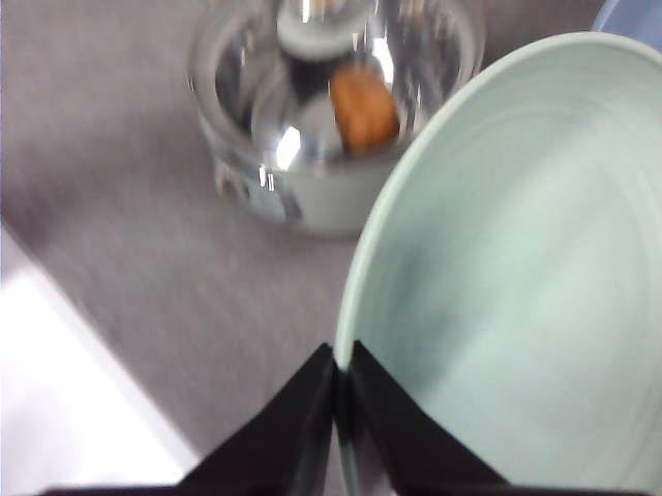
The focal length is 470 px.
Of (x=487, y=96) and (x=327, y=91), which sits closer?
(x=487, y=96)

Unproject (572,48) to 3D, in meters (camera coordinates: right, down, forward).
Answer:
(0.066, -0.057, 0.134)

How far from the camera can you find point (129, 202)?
488 millimetres

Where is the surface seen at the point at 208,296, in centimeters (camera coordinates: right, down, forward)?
(-12.3, 4.6, 43.8)

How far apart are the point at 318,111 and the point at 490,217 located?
352 millimetres

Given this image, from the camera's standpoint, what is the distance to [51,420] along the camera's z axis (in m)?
0.41

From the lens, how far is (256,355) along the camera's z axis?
1.348ft

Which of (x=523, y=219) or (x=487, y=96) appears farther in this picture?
(x=523, y=219)

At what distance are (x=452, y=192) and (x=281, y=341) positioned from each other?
29.8 centimetres

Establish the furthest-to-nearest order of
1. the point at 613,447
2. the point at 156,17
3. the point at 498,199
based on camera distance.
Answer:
the point at 156,17
the point at 613,447
the point at 498,199

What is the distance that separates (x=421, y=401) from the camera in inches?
6.01

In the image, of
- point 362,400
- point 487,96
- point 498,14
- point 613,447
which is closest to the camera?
point 362,400

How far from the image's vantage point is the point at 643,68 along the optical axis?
15.1 cm

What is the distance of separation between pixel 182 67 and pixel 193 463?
428 millimetres

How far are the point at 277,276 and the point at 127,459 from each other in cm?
19.5

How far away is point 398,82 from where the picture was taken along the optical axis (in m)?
0.46

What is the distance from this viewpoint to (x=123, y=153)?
51.3 centimetres

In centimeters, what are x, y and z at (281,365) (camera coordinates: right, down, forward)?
(-5.0, 10.3, 40.5)

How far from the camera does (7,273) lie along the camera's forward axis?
18.59 inches

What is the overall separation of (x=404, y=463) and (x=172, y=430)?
1.232ft

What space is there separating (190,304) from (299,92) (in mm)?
235

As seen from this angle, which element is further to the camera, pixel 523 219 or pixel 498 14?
pixel 498 14

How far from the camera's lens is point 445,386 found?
15.9 cm
